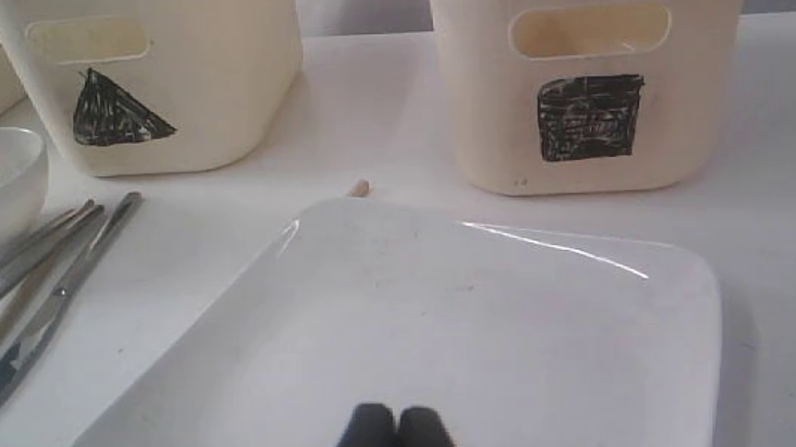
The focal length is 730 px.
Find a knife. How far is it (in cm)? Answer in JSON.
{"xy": [6, 374], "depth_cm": 38.6}
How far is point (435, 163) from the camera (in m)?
0.499
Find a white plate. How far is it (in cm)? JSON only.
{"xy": [562, 352], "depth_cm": 33.7}
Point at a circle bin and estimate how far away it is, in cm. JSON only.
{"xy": [568, 35], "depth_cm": 55.1}
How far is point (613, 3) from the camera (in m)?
0.356
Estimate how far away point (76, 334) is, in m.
0.407
